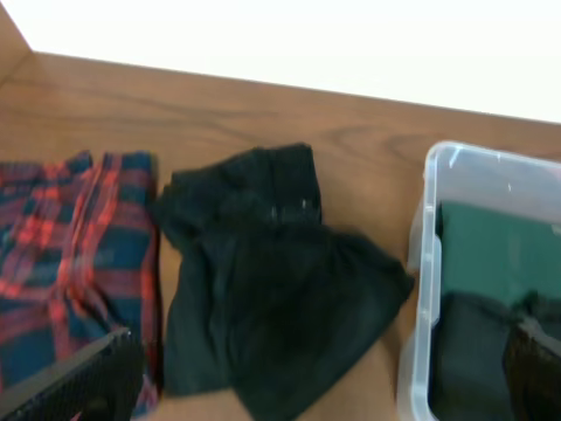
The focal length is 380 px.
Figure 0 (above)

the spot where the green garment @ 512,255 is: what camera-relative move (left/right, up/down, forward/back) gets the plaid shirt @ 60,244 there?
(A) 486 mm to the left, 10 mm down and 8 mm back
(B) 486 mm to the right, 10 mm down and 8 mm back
B
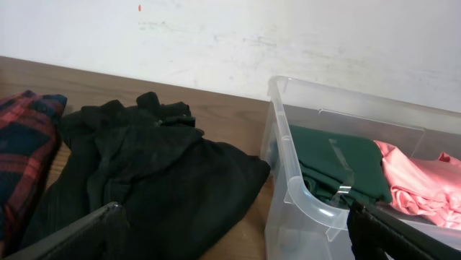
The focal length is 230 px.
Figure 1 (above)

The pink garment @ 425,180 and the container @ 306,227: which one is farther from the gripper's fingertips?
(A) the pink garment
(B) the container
A
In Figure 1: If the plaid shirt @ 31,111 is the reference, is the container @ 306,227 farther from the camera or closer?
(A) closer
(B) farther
A
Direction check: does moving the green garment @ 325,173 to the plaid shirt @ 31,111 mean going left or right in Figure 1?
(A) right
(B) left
B
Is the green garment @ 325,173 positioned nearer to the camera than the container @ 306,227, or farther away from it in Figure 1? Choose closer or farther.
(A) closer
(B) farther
B
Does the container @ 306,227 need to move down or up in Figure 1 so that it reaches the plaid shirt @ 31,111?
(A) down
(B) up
B
